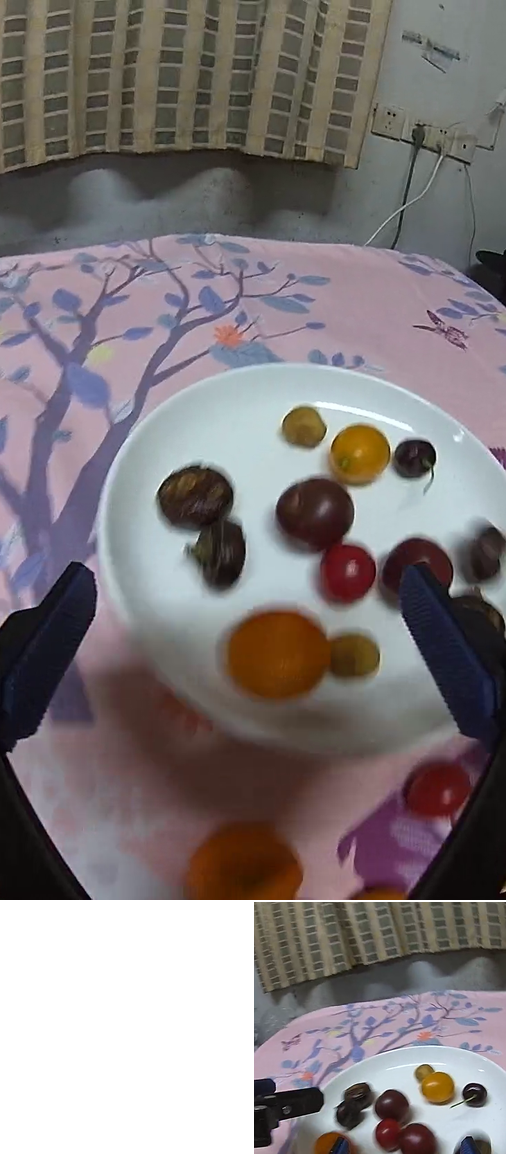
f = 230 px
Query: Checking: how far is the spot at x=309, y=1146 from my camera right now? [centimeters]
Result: ~22.2cm
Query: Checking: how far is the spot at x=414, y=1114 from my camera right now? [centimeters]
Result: ~25.4cm
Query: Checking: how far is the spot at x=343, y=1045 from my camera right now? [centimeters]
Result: ~46.6cm
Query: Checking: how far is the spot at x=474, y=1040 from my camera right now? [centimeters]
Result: ~37.1cm
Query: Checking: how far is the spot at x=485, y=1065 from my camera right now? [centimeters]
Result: ~26.6cm
